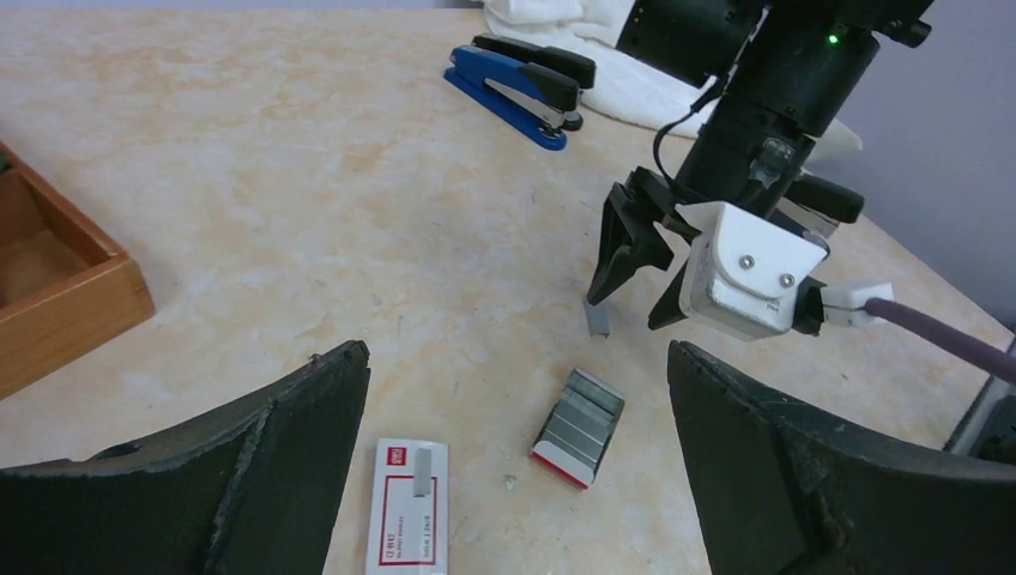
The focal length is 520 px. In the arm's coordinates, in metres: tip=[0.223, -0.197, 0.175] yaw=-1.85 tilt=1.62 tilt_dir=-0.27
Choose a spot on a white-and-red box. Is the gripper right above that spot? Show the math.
White-and-red box: at (407, 542)
Spot straight below the gripper: (436, 527)
Gap right in the image ≈ -0.013 m
Gap up in the image ≈ -0.008 m
Image right, in the arm's axes = (cos(yaw), sin(yaw)) = (cos(-1.85), sin(-1.85)) = (-0.276, -0.961)
Image up, in the arm's axes = (-sin(yaw), cos(yaw)) = (0.961, -0.276)
Move = gap right * image right + gap up * image up = -0.013 * (-0.276, -0.961) + (-0.008) * (0.961, -0.276) = (-0.004, 0.015) m
Target = tip + move = (0.223, -0.197) + (-0.004, 0.015) = (0.219, -0.182) m
Length of the move = sqrt((-0.004)^2 + 0.015^2) = 0.016 m
Lined up (within 0.02 m)? 0.016 < 0.02, so yes
